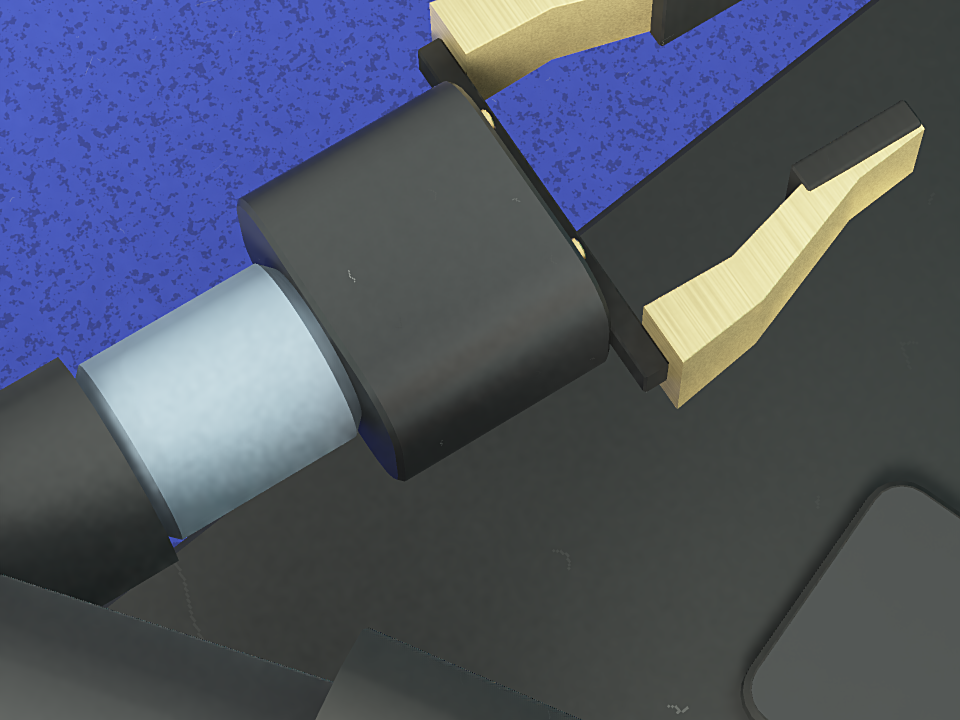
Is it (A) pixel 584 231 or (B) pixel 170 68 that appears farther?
(B) pixel 170 68

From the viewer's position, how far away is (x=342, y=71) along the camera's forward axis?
1621mm

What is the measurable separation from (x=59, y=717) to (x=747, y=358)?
0.32m

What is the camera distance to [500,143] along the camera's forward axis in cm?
61.0

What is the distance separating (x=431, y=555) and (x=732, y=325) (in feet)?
0.66

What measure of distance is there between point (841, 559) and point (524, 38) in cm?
20.7

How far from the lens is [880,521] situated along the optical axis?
0.79 meters

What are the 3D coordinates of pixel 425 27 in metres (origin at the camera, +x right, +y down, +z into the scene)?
(-0.029, -0.179, 1.630)

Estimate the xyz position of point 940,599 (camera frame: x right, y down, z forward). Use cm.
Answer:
(11.9, 6.2, 78.1)

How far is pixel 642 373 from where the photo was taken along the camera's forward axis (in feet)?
2.00

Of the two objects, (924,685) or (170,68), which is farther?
(170,68)

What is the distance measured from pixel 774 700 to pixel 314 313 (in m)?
0.23

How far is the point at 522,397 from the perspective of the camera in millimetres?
614

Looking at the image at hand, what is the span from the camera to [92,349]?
1572 millimetres

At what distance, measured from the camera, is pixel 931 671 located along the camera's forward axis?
0.78 meters

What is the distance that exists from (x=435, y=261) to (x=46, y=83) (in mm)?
1042

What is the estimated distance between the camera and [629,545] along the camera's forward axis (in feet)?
2.59

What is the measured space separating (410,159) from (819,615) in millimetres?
224

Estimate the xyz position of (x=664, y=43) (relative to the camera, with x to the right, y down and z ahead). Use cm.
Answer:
(4.0, -6.8, 65.3)

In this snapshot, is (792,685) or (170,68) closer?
(792,685)

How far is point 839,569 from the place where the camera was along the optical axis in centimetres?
78.2
